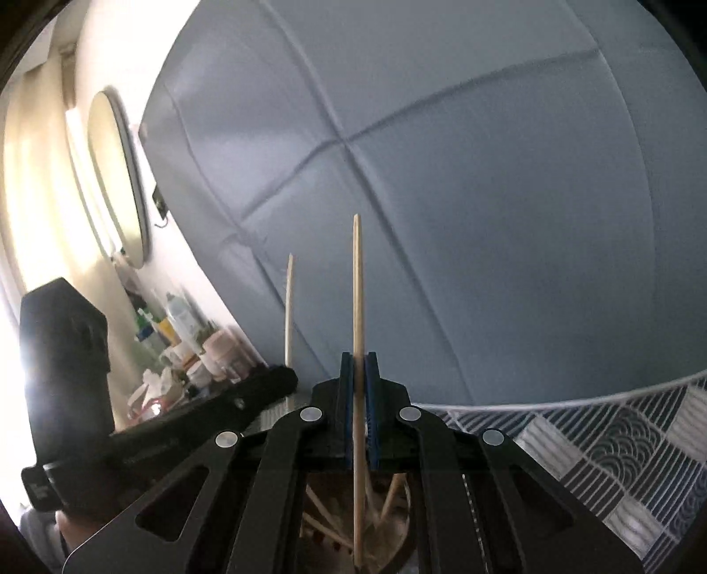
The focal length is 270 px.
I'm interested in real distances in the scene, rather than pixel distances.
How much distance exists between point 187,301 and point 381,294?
0.555m

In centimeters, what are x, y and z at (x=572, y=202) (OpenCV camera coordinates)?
(14.6, -6.0, 12.8)

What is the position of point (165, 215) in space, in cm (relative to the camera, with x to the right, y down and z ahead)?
(-37.2, -15.7, 43.4)

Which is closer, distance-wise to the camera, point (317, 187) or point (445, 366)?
point (317, 187)

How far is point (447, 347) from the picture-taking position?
0.843 ft

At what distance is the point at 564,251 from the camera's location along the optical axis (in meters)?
0.149

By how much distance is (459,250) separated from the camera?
0.639 feet

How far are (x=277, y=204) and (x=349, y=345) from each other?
0.619 ft

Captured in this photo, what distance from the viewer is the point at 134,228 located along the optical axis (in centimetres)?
51.5

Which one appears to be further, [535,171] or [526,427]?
[526,427]

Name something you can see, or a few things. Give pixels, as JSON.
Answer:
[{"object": "holder", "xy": [395, 536]}, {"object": "oval mirror", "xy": [117, 176]}]

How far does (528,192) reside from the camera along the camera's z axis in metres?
0.143

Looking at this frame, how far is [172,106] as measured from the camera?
260 millimetres

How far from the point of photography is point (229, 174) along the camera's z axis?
0.901 ft

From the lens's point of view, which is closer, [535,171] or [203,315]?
[535,171]

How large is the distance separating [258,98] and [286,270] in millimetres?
198

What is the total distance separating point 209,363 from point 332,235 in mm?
461

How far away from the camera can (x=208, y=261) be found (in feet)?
1.377
